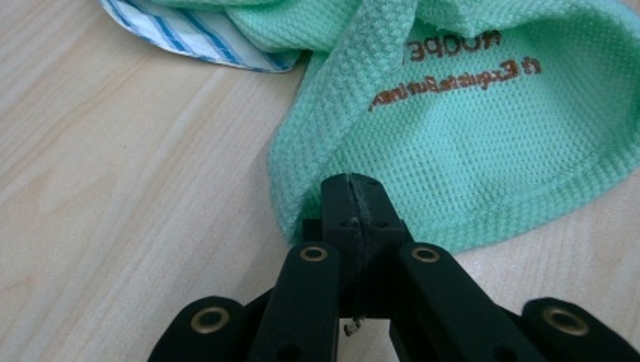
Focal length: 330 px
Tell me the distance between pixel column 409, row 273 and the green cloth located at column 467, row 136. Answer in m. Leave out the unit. 0.061
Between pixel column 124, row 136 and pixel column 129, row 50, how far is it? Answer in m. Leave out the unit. 0.040
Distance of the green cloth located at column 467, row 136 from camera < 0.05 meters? Nope.
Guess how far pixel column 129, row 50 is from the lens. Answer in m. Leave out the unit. 0.136
